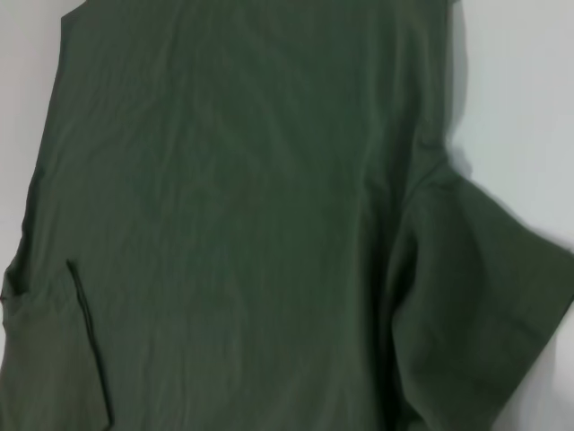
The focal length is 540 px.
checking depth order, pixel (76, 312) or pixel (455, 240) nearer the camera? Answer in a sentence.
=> Of pixel (76, 312) and pixel (455, 240), the one in front from the camera's view is pixel (455, 240).
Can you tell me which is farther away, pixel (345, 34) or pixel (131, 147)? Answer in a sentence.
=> Of pixel (345, 34) and pixel (131, 147), the more distant from the viewpoint is pixel (131, 147).
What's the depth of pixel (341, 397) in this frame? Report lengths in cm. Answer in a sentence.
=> Pixel (341, 397) is at a depth of 30.3 cm.
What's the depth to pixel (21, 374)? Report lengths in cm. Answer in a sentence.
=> Looking through the camera, pixel (21, 374) is about 52.9 cm away.
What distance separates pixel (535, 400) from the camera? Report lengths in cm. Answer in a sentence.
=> The distance between the lens and pixel (535, 400) is 24.4 cm.
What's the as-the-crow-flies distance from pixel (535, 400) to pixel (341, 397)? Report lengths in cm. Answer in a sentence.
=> The distance separating pixel (535, 400) and pixel (341, 397) is roughly 10.2 cm.
